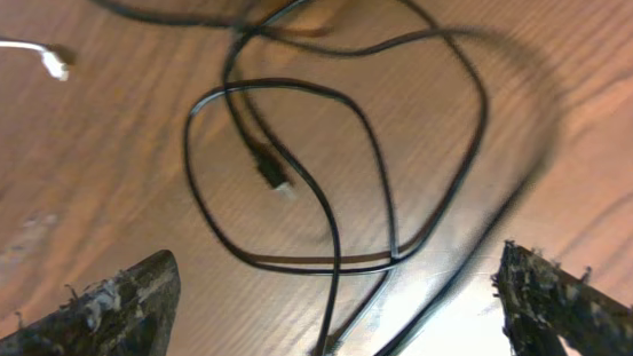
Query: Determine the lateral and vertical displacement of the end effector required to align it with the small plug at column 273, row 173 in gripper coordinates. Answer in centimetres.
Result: Shift 4.2 centimetres to the left and 4.9 centimetres down.
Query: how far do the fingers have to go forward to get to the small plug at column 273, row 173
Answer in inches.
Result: 6.4 inches ahead.
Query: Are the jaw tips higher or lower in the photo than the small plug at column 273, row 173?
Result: The jaw tips are lower in the photo.
